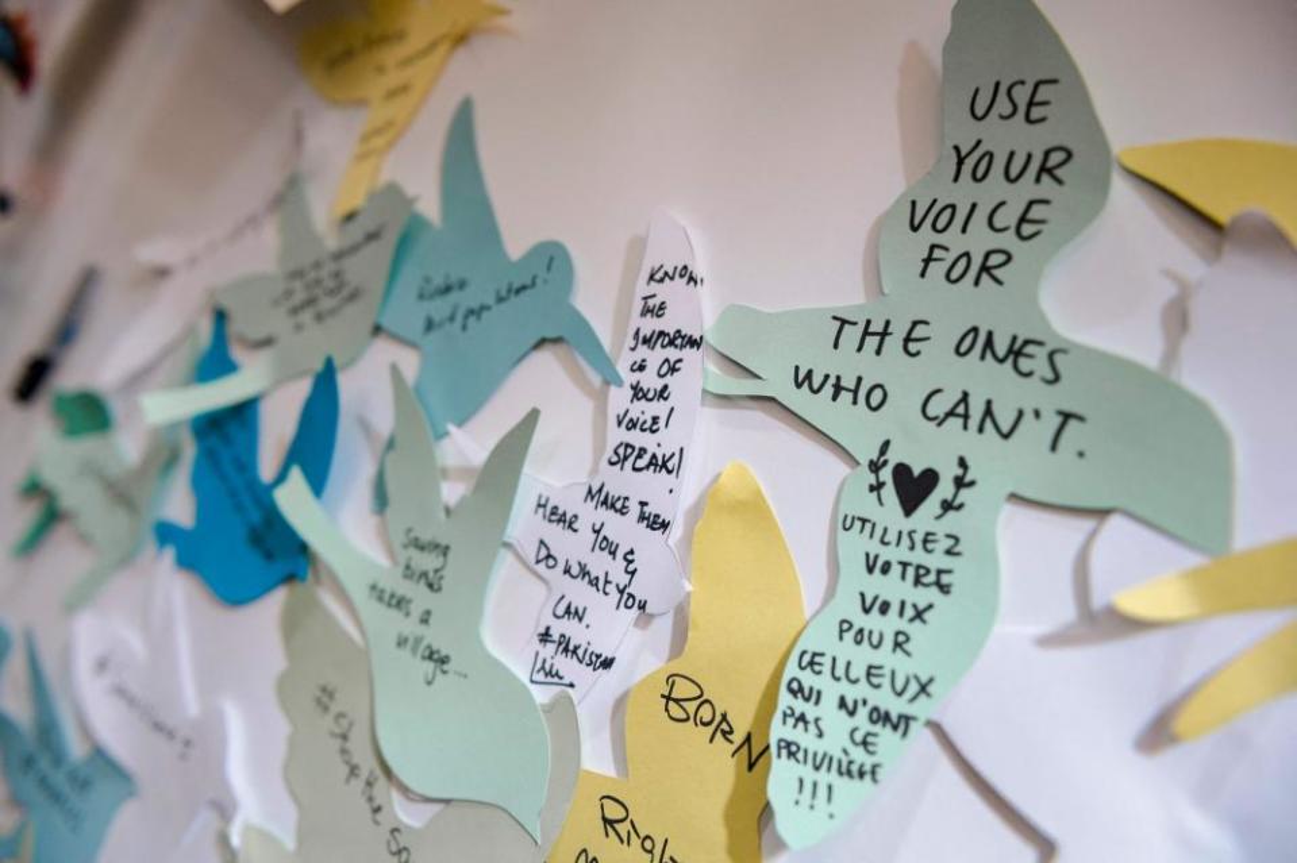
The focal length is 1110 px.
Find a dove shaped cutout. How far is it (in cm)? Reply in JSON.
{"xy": [623, 486], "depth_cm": 34.6}
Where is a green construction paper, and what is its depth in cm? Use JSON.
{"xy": [437, 623], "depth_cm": 37.9}
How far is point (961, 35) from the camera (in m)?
0.314
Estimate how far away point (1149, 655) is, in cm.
27.4
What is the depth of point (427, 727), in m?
0.371
